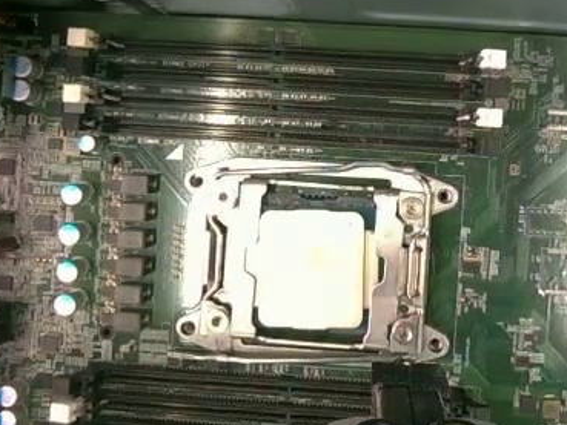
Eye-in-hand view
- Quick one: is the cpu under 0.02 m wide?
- no
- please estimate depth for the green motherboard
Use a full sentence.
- The green motherboard has a depth from the camera of 0.231 m.
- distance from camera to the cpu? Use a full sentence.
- The cpu is at a depth of 0.224 m.
